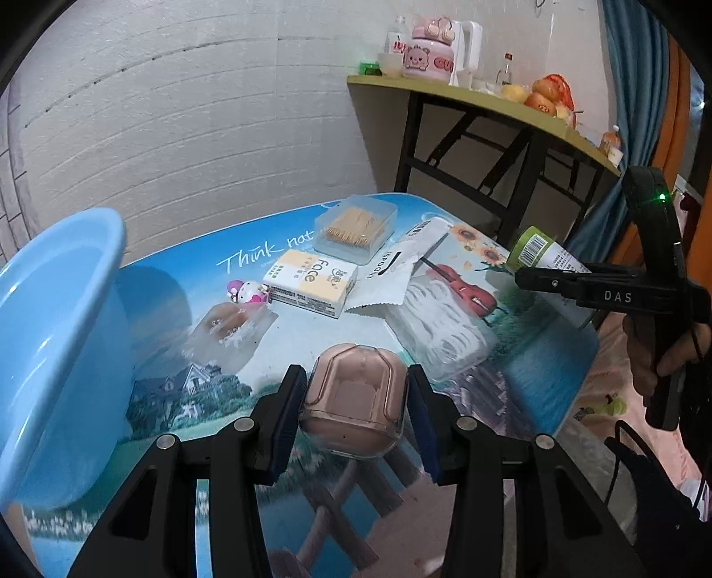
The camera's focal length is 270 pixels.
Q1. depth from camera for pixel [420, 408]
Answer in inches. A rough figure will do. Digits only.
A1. 4

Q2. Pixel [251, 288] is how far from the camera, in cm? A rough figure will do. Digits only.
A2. 19

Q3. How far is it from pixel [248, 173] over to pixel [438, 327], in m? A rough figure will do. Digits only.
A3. 0.67

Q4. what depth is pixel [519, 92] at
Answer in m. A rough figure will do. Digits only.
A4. 0.49

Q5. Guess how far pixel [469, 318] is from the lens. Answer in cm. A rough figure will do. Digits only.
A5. 19

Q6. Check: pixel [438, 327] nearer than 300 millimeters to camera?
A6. Yep

